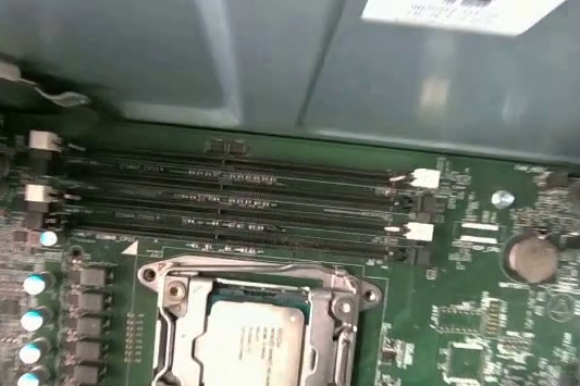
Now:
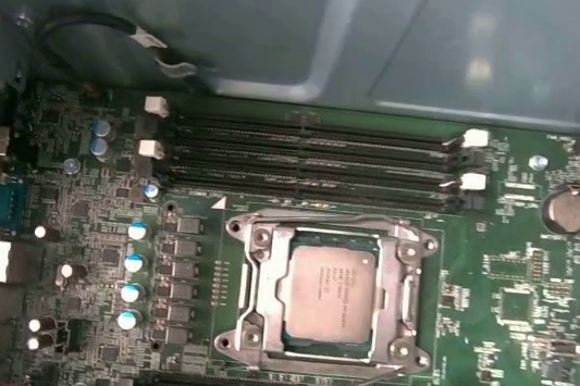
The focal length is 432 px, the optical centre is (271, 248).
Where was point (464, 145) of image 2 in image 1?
[413, 183]
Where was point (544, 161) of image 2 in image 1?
[510, 197]
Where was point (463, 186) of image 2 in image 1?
[408, 235]
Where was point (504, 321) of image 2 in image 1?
[451, 379]
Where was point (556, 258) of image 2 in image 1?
[516, 309]
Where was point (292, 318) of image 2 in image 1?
[210, 380]
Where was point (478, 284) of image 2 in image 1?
[424, 338]
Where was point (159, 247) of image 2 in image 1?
[65, 298]
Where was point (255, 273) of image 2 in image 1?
[170, 330]
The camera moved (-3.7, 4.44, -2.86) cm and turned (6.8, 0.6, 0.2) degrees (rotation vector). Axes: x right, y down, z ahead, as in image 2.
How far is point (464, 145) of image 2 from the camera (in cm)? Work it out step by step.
In image 1: (413, 183)
Lens distortion: small
Without the rotation = (413, 183) rotated by (-6.8, -0.6, -0.2) degrees = (406, 234)
Parallax in y = 234 − 145 = 89 px
Pixels from centre = 234 − 248 = -14 px
Depth = (focal length × move down − pixels from centre × move ahead) / parallax = (432 × 4.44 − (-14) × (-2.86)) / 89 = (1918.08 − 40.04) / 89 = 1878.04 / 89 = 21.1 cm
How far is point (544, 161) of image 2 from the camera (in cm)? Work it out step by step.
In image 1: (510, 197)
Lens distortion: small
Without the rotation = (510, 197) rotated by (-6.8, -0.6, -0.2) degrees = (502, 248)
Parallax in y = 248 − 161 = 87 px
Pixels from centre = 248 − 248 = 0 px
Depth = (focal length × move down − pixels from centre × move ahead) / parallax = (432 × 4.44 − 0 × (-2.86)) / 87 = (1918.08 − 0) / 87 = 1918.08 / 87 = 22.0 cm
